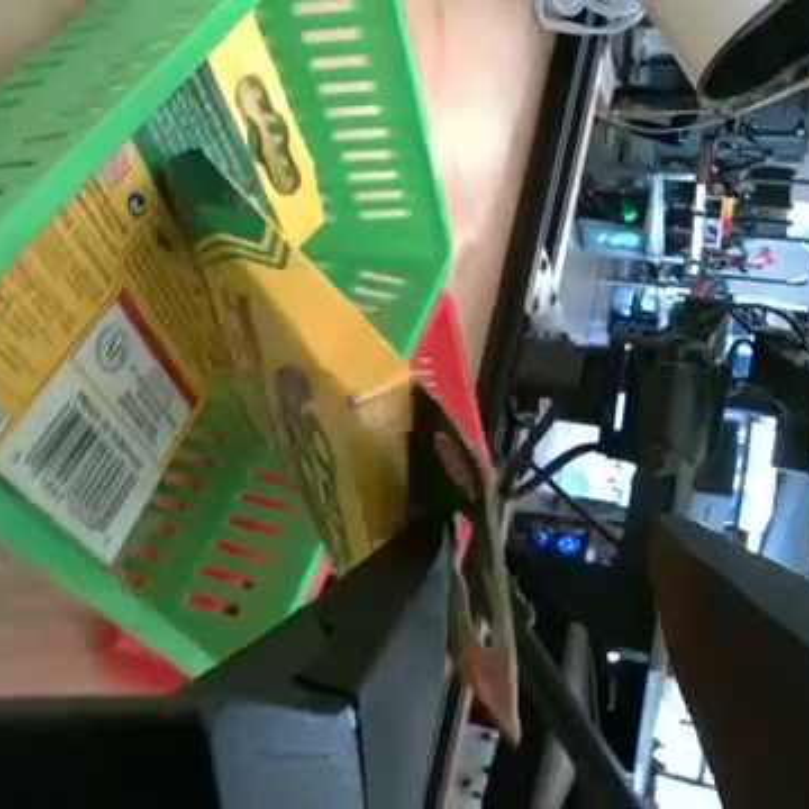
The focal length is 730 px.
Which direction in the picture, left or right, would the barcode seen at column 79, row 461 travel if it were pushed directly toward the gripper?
right
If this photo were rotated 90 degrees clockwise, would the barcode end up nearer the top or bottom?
top
